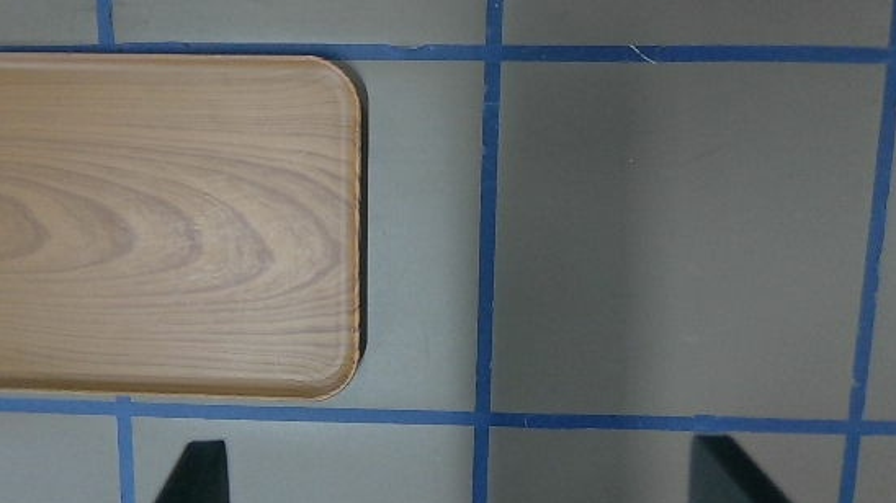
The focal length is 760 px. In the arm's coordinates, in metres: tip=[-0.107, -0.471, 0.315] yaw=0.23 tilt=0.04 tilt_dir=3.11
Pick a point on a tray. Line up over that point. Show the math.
Tray: at (116, 222)
Going straight down, the gripper lands at: (439, 223)
Offset right in the picture ≈ -0.209 m
Offset up in the picture ≈ 0.003 m
Picture right, in the arm's axes = (cos(yaw), sin(yaw)) = (cos(0.23), sin(0.23)) = (0.974, 0.228)
Picture up, in the arm's axes = (-sin(yaw), cos(yaw)) = (-0.228, 0.974)
Move = offset right × picture right + offset up × picture up = -0.209 × (0.974, 0.228) + 0.003 × (-0.228, 0.974) = (-0.204, -0.045) m
Target = tip + move = (-0.107, -0.471) + (-0.204, -0.045) = (-0.311, -0.516) m
Distance to move = √((-0.204)² + (-0.045)²) = 0.209 m
Already lined up (within 0.02 m)? 0.209 ≥ 0.02, so no
